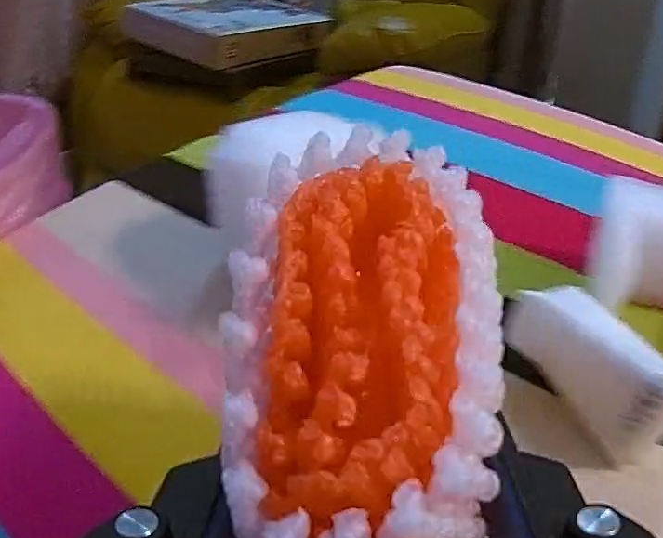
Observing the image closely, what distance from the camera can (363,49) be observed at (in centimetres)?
96.9

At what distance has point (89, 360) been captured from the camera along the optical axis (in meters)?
0.221

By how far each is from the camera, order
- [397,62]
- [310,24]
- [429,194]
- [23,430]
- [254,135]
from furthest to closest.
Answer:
[310,24], [397,62], [254,135], [23,430], [429,194]

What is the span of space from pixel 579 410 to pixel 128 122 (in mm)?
1143

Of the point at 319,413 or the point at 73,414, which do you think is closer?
the point at 319,413

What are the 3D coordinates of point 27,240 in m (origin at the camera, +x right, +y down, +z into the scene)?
(-0.172, -0.016, 0.292)

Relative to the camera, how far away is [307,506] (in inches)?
3.05

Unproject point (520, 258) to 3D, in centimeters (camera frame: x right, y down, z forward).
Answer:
(9.7, -0.5, 28.4)

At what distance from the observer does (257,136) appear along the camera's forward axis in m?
0.238

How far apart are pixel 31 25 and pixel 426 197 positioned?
1478 mm

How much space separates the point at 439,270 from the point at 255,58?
1109 millimetres

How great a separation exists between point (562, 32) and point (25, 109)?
4.747 ft

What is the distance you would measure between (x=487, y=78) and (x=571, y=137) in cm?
135.9

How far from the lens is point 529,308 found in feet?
0.653

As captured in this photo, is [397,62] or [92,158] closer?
[397,62]

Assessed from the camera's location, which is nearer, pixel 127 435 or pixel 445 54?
pixel 127 435

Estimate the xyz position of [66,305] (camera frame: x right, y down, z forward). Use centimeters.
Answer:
(-12.4, 1.7, 24.8)

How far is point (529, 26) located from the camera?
1562 mm

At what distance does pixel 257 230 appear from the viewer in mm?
101

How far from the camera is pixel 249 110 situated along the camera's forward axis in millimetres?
1048

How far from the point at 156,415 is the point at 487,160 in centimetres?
27.8

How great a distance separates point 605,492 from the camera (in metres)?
0.171

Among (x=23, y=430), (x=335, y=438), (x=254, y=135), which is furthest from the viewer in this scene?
(x=254, y=135)
